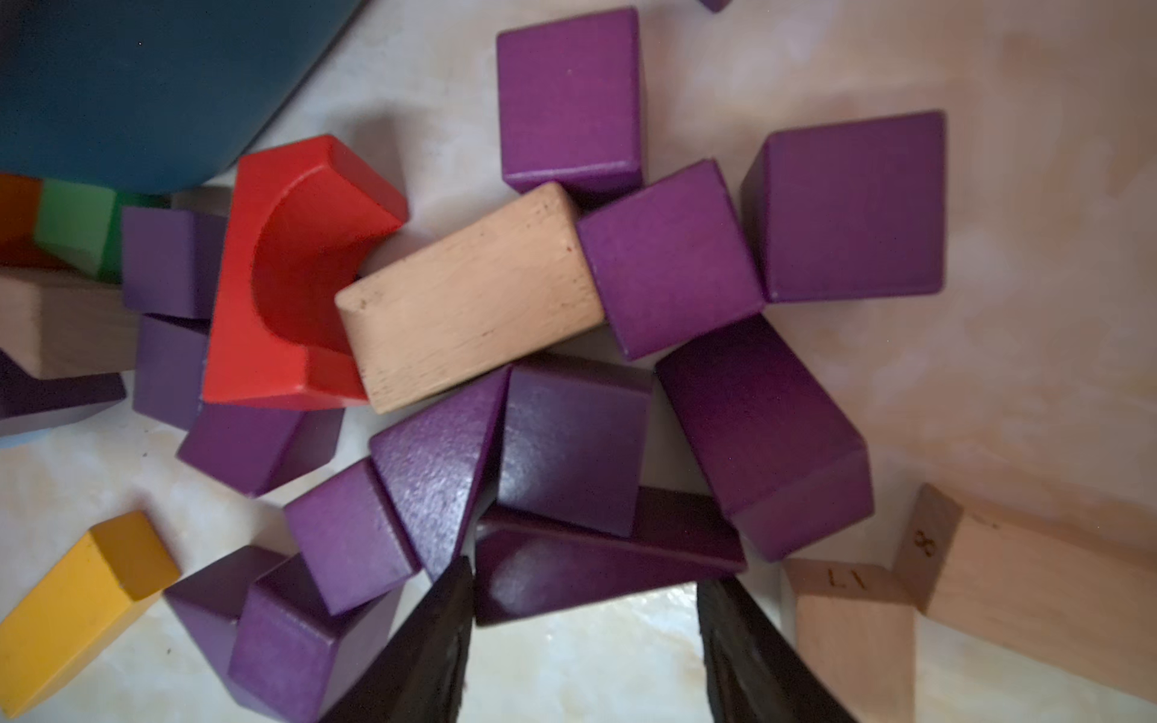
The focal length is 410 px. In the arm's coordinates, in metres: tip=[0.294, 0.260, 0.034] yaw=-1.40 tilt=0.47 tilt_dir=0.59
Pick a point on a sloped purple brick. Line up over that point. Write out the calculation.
Sloped purple brick: pixel (601, 562)
Going straight down, the gripper lands at: (583, 580)
Error right in the image ≈ 0.006 m
Error up in the image ≈ 0.009 m
Image right, in the arm's axes = (cos(yaw), sin(yaw)) = (cos(-1.40), sin(-1.40)) = (0.170, -0.985)
Image up, in the arm's axes = (-sin(yaw), cos(yaw)) = (0.985, 0.170)
Move = error right × image right + error up × image up = 0.006 × (0.170, -0.985) + 0.009 × (0.985, 0.170) = (0.010, -0.004) m
New position = tip + move = (0.294, 0.260) + (0.010, -0.004) = (0.304, 0.256) m
Distance to move = √(0.010² + (-0.004)²) = 0.011 m
Already lined up (within 0.02 m)? 0.011 < 0.02, so yes
